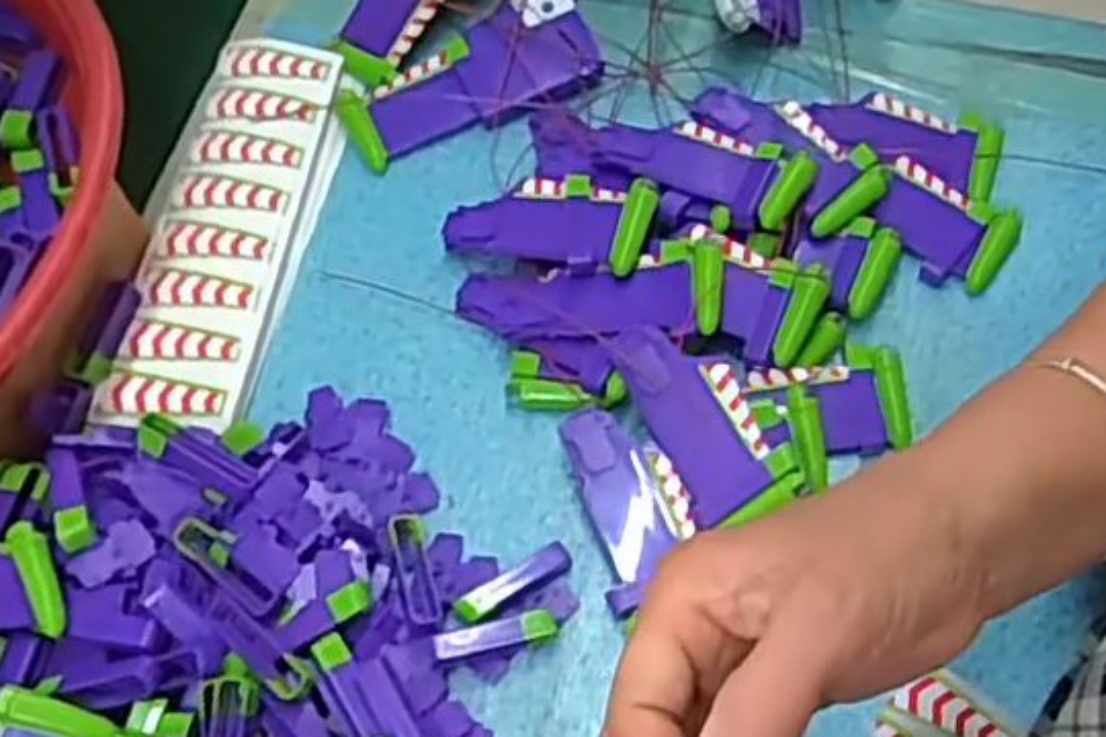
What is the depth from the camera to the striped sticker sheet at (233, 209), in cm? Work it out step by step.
Edge pixels: (283, 39), (138, 423)
Actual span parallel to the image plane ≈ 17.5 cm
Span in the image = √((283 - 138)² + (423 - 39)²) = 410 px
Focal length ≈ 1180 px
Distance from the camera = focal length × actual span / span in the image = 1180 × 17.5 / 410 = 50.4 cm
